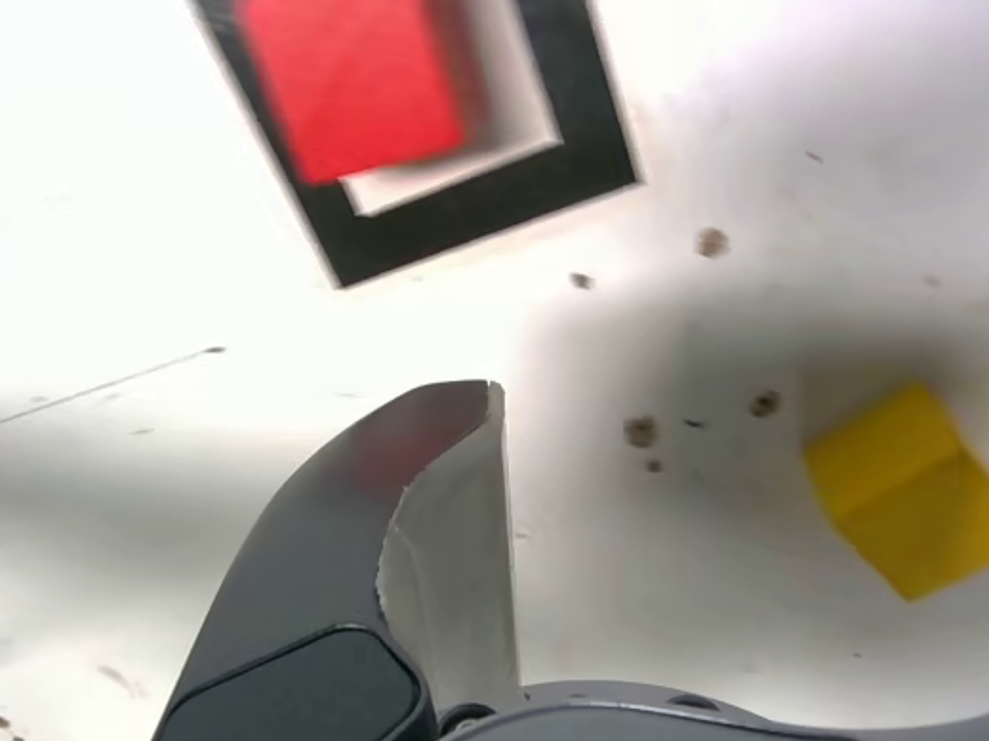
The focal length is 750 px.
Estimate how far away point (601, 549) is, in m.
0.277
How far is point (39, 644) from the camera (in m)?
0.364
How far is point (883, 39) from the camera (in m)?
0.176
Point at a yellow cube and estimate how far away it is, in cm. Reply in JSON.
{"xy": [909, 496], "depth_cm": 19.8}
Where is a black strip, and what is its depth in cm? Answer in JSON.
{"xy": [587, 166], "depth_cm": 20.3}
